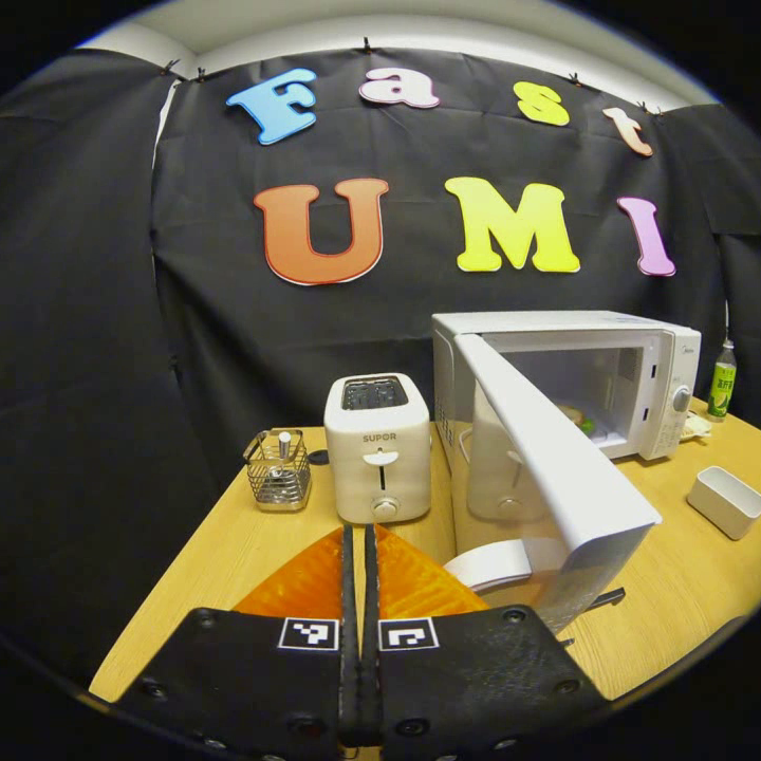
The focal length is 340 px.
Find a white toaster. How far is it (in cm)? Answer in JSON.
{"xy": [377, 449], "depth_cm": 34.6}
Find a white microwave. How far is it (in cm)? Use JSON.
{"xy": [651, 365], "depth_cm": 37.0}
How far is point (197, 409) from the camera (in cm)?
72.1
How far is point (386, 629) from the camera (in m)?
0.062
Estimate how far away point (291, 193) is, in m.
0.640
